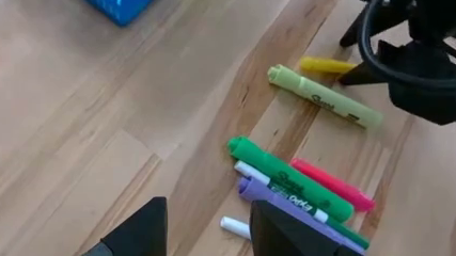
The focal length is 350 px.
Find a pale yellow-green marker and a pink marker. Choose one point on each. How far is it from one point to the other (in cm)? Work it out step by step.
Pale yellow-green marker: at (284, 78), depth ≈ 31.8 cm
Pink marker: at (339, 187), depth ≈ 30.7 cm
Offset across the image ≈ 10.9 cm
Depth offset = 31.8 - 30.7 = 1.1 cm
Distance = sqrt(offset across the image^2 + depth offset^2) = sqrt(10.9^2 + 1.1^2) = 11.0 cm
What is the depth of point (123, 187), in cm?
25.8
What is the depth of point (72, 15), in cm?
28.5
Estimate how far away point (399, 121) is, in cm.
36.6
